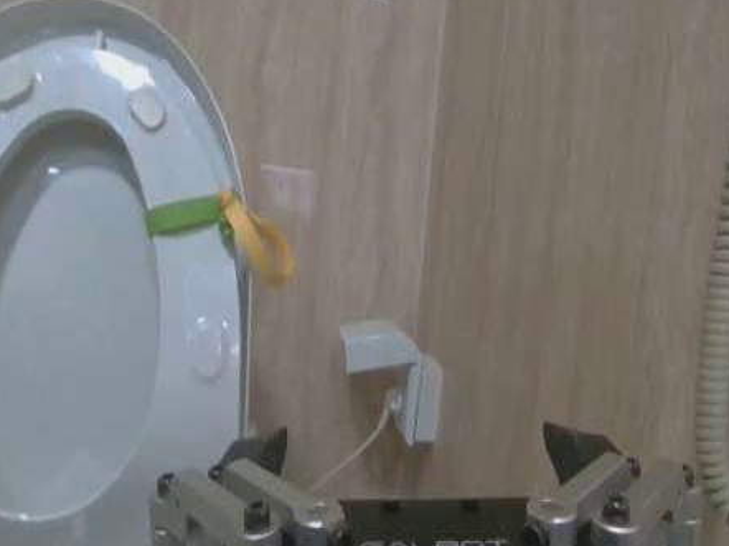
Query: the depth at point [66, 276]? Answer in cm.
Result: Roughly 58.7 cm.
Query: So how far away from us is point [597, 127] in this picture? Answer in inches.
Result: Roughly 19.6 in.
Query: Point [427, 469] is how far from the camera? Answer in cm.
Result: Roughly 84.5 cm.
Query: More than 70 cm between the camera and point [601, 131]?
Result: No.
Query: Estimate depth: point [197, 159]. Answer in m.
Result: Roughly 0.586 m.
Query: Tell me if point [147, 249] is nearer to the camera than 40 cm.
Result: No.
